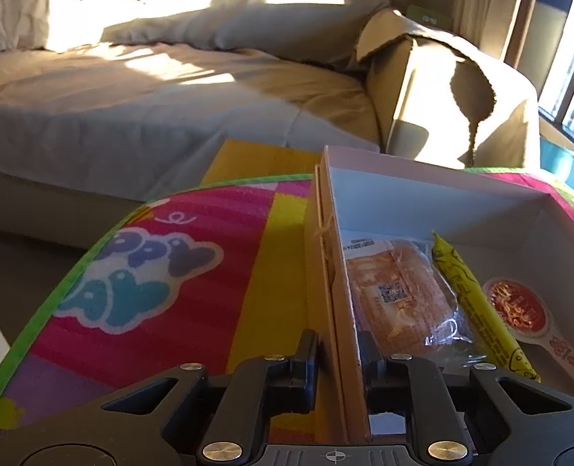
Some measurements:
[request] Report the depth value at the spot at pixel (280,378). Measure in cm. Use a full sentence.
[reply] The spot at pixel (280,378) is at a depth of 9.3 cm.
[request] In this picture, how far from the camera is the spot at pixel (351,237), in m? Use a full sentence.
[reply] From where the picture was taken, the spot at pixel (351,237) is about 0.259 m away.
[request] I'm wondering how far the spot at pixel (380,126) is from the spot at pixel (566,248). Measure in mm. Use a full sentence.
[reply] Between the spot at pixel (566,248) and the spot at pixel (380,126), the distance is 547 mm.
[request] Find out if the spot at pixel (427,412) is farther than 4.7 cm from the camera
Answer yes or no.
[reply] yes
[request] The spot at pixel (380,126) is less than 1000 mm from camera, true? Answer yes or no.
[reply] yes
